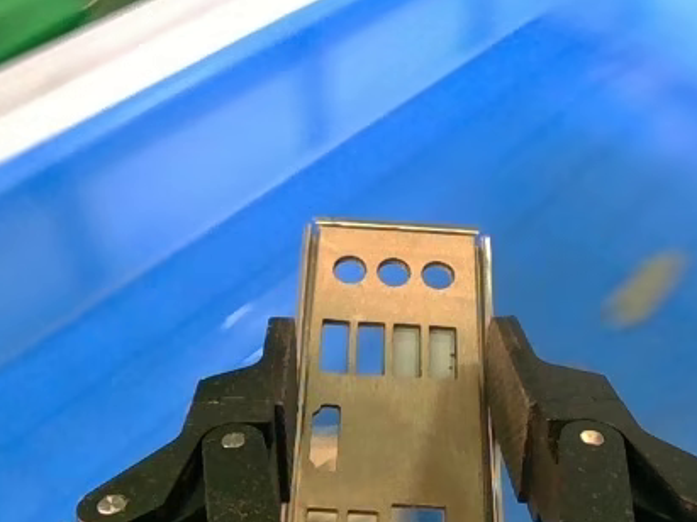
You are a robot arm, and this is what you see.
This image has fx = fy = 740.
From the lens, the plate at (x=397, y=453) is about 15.6 cm away.
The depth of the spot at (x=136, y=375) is 28.6 cm.
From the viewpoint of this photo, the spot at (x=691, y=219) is 34.7 cm away.
